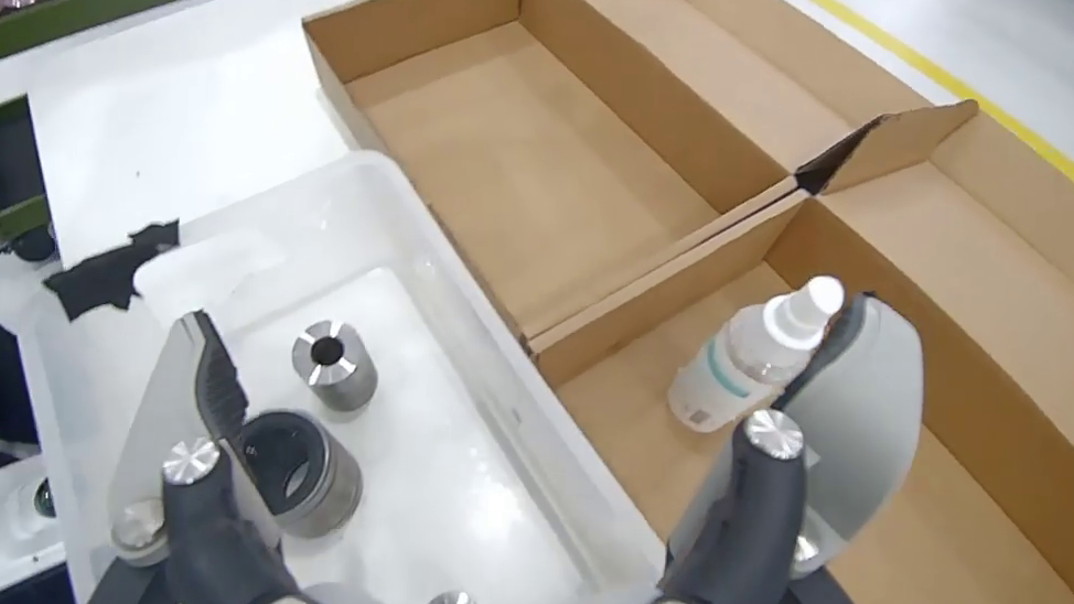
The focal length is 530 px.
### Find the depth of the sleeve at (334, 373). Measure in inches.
11.0 inches.

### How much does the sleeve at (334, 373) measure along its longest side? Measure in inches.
2.2 inches end to end.

